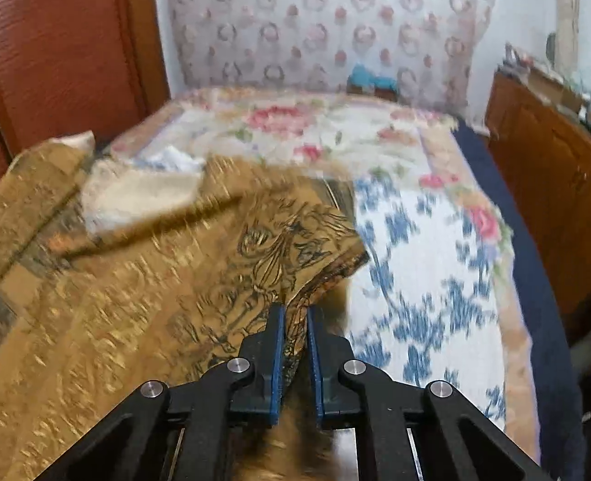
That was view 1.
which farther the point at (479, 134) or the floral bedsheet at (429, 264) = The point at (479, 134)
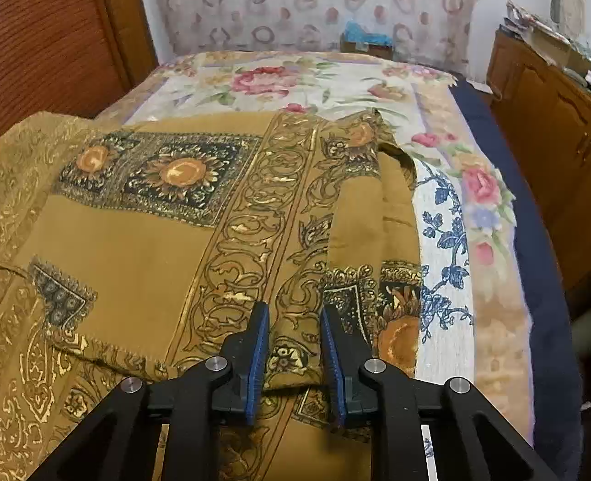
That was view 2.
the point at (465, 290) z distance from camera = 0.135 m
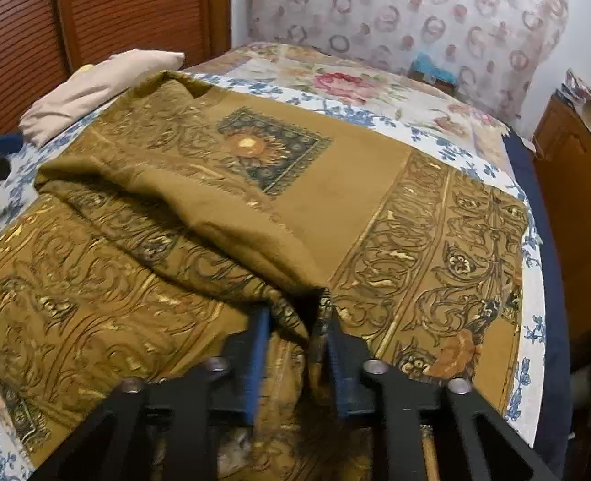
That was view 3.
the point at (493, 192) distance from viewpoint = 0.193 m
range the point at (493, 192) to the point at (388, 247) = 0.126 m
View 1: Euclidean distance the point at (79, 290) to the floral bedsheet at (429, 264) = 0.270 m
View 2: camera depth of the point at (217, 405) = 0.065 m
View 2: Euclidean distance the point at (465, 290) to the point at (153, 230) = 0.192 m
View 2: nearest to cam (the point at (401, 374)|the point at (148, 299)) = The point at (401, 374)
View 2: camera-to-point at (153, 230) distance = 0.167 m
